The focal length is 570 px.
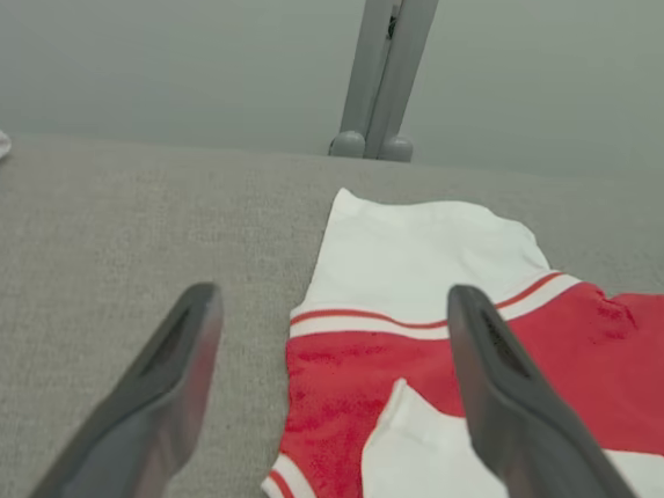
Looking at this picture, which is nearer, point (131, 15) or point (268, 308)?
point (268, 308)

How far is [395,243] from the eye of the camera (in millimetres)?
320

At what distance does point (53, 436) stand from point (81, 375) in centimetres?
2.7

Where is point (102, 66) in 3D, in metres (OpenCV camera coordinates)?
(-0.244, -0.195, 0.601)

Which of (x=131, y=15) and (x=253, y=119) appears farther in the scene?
(x=253, y=119)

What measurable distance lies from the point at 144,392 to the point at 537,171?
2.624 feet

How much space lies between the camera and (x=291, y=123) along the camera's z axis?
2.248ft

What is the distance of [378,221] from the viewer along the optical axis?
1.094 ft

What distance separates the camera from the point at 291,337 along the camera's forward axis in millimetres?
247

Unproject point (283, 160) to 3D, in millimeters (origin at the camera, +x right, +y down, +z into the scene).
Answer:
(-34, -63, 403)

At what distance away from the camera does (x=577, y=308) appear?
0.928 ft

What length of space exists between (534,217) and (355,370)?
8.21 inches

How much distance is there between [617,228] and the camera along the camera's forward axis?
392 mm

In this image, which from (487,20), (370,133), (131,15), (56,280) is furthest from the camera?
(370,133)

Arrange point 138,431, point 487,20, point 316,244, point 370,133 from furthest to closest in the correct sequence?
1. point 370,133
2. point 487,20
3. point 316,244
4. point 138,431

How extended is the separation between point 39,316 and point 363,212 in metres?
0.184

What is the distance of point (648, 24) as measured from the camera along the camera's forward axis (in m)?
0.686

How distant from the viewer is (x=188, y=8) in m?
0.580

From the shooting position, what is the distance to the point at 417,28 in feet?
2.102

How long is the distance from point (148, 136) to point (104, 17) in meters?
0.136

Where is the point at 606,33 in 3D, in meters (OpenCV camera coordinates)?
(0.327, -0.257, 0.684)

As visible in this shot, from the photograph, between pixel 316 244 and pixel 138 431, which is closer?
pixel 138 431

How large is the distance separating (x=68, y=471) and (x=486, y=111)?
726mm
